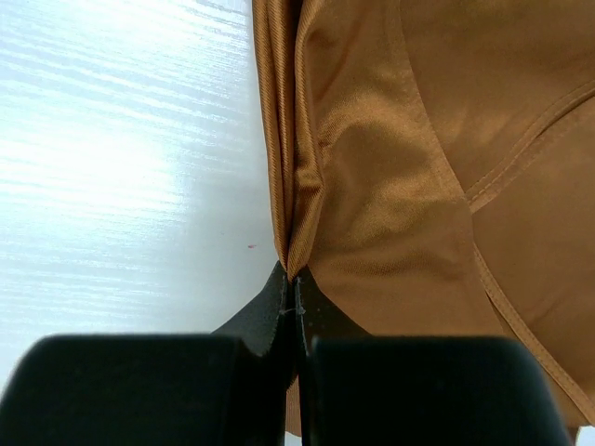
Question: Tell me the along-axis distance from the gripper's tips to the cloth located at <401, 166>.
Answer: 4.2 centimetres

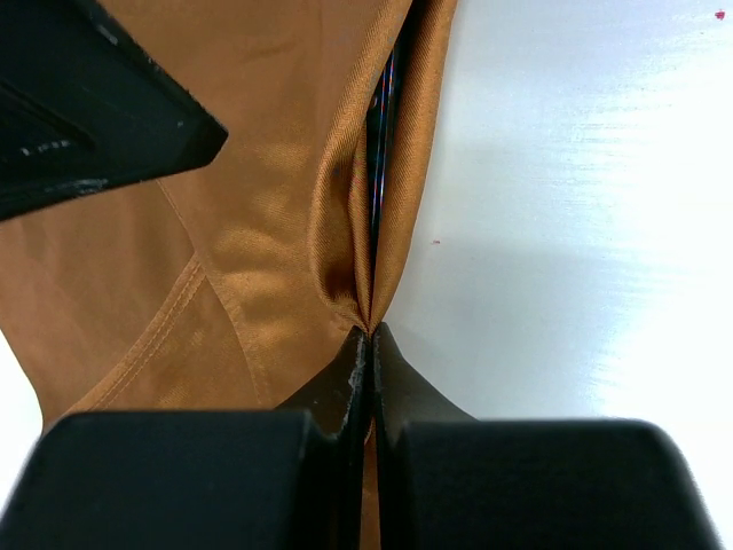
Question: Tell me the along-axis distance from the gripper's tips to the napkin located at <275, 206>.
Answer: 5.4 centimetres

